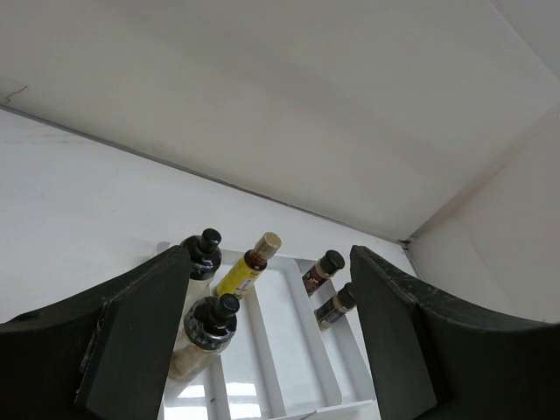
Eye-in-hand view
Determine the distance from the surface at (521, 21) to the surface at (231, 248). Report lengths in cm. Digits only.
70.2
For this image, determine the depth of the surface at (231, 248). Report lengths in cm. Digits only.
63.1
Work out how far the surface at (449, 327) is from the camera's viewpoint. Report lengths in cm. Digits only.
6.4
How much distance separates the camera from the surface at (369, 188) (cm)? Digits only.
89.5
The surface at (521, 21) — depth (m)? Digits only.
0.651
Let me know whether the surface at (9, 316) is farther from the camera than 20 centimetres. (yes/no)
Yes
